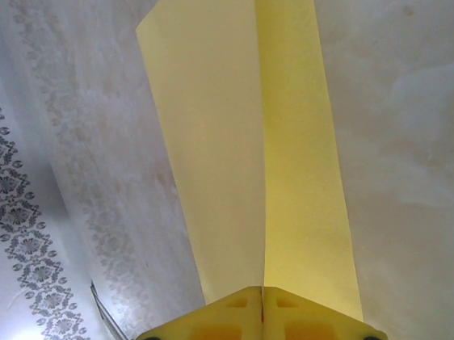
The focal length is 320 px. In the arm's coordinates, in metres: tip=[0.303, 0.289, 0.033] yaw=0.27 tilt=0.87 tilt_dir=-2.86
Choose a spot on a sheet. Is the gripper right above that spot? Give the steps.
Sheet: pixel (243, 148)
Going straight down, the gripper lands at: (284, 287)
Error right in the image ≈ -0.017 m
Error up in the image ≈ 0.042 m
Image right, in the arm's axes = (cos(yaw), sin(yaw)) = (cos(0.27), sin(0.27)) = (0.964, 0.267)
Image up, in the arm's axes = (-sin(yaw), cos(yaw)) = (-0.267, 0.964)
Move = error right · image right + error up · image up = -0.017 · (0.964, 0.267) + 0.042 · (-0.267, 0.964) = (-0.028, 0.036) m
Goal = tip + move = (0.303, 0.289) + (-0.028, 0.036) = (0.275, 0.325) m
Distance to move = √((-0.028)² + 0.036²) = 0.046 m
Lined up (within 0.02 m)? 0.046 ≥ 0.02, so no
